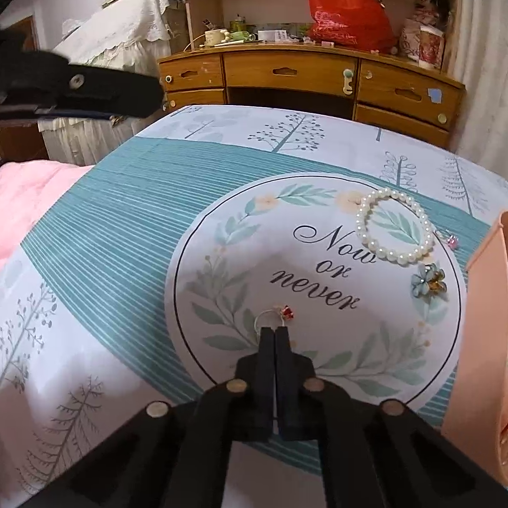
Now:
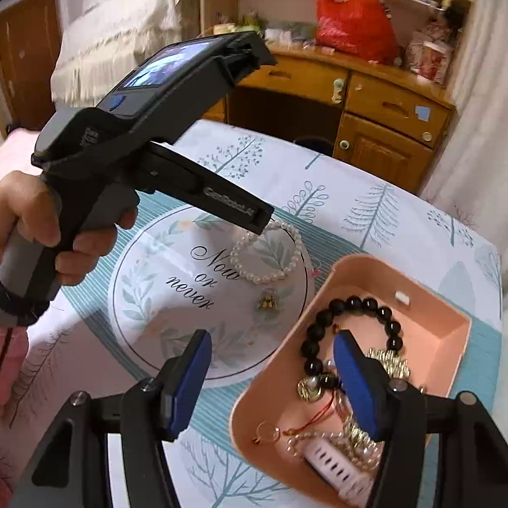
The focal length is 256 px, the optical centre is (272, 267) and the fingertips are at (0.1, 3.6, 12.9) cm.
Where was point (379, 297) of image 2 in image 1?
out of view
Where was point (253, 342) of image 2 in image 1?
[428, 341]
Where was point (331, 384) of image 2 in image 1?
out of view
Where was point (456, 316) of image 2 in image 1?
out of view
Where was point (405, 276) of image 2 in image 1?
out of view
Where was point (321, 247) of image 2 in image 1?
[440, 216]
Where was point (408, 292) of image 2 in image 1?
out of view
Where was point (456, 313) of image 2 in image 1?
out of view
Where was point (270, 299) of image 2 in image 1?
[433, 279]
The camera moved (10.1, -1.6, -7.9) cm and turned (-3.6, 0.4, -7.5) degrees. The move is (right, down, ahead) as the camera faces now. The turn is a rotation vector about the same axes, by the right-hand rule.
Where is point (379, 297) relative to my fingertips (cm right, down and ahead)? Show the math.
Same point in image 1: out of view, so can't triangulate
Estimated depth: about 22.4 cm
Right of the camera: about 10.0 cm
Down from the camera: about 2.8 cm
Offset = (right, down, depth) - fingertips = (10.0, 2.8, 22.4) - (0.1, 3.6, 12.9) = (9.9, -0.8, 9.5) cm
Between the fingers? no
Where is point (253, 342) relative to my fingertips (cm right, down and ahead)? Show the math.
Same point in image 1: (428, 341)
Lens distortion: too large to triangulate
Estimated depth: about 20.9 cm
Right of the camera: about -1.6 cm
Down from the camera: about 6.3 cm
Offset = (right, down, depth) - fingertips = (-1.6, 6.3, 20.9) - (0.1, 3.6, 12.9) = (-1.7, 2.7, 8.0) cm
Between the fingers? no
